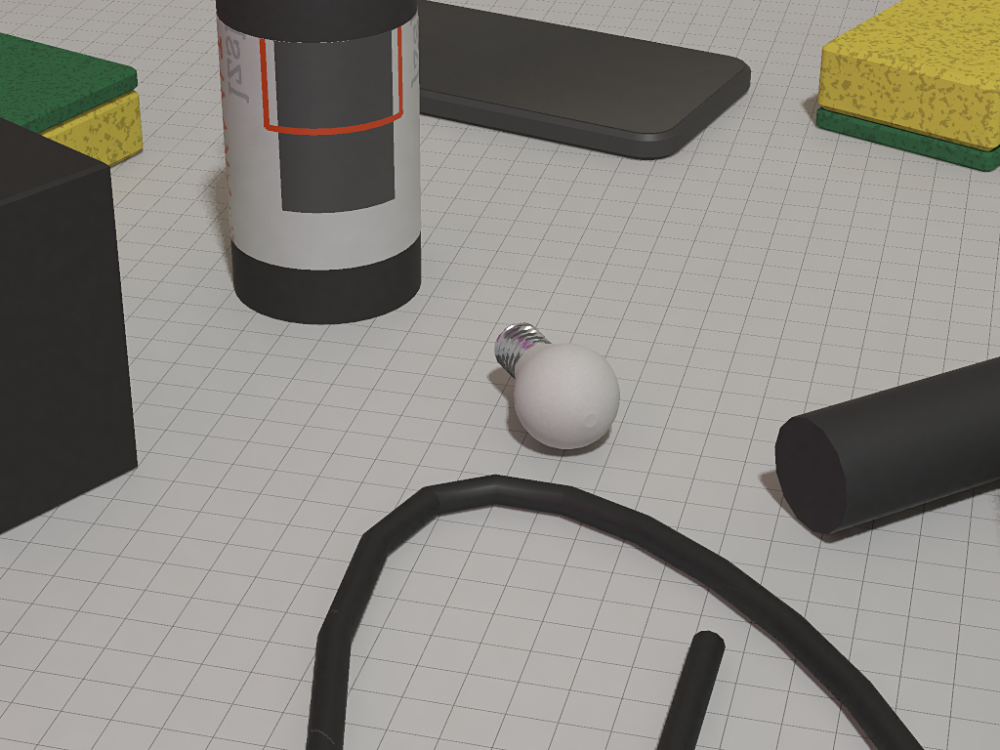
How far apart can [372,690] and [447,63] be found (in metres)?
0.301

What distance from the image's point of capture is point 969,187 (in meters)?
0.584

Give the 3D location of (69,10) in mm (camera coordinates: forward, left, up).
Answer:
(708, 146, 124)

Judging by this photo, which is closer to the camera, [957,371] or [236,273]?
[957,371]

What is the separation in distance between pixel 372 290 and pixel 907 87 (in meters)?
0.182

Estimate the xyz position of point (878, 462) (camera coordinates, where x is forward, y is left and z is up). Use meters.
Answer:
(0.418, -0.076, -0.018)

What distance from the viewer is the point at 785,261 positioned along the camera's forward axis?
0.542 meters

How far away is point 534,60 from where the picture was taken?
0.646m

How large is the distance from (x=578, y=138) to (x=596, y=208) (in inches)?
1.61

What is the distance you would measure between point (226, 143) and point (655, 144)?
14.4 centimetres

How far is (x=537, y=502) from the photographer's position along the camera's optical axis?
43.4cm

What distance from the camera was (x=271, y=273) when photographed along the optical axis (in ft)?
1.662

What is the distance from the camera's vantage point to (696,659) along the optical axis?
15.06 inches

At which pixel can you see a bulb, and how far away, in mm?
(558, 387), 445 mm

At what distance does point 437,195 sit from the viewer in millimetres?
577

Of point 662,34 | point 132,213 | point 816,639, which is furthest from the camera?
point 662,34

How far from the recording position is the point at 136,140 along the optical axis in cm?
59.6

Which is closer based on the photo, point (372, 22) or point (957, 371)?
point (957, 371)
